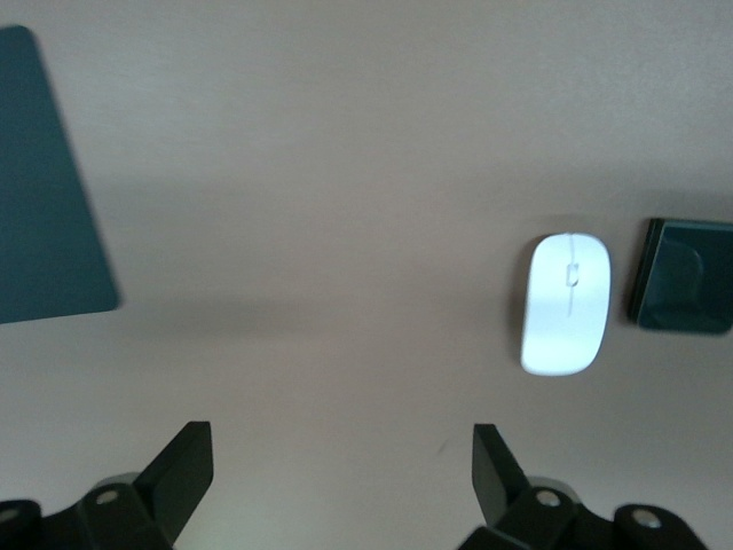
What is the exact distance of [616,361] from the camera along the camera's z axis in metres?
0.355

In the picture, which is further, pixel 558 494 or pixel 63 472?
pixel 63 472

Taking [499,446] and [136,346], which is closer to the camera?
[499,446]

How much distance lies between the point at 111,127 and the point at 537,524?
352 millimetres

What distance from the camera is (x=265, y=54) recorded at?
0.298 metres

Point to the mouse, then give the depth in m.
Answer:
(565, 301), 0.316 m

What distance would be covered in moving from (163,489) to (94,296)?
29.6 centimetres

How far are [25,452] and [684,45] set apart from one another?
0.619m

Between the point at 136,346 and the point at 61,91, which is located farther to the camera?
the point at 136,346

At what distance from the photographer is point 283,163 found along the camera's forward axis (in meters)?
0.319

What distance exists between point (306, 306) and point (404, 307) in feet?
0.255

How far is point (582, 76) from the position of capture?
29.3 centimetres

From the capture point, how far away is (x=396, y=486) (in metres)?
0.400

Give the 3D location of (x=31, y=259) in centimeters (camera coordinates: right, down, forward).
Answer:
(-26.8, -1.6, 34.8)

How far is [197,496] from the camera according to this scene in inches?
5.53

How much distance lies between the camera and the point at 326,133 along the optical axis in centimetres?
31.1

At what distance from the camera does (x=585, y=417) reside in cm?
37.1

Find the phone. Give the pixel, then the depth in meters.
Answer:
[684, 276], 0.320 meters

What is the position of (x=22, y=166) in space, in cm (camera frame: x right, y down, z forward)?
(-25.7, -8.4, 32.5)
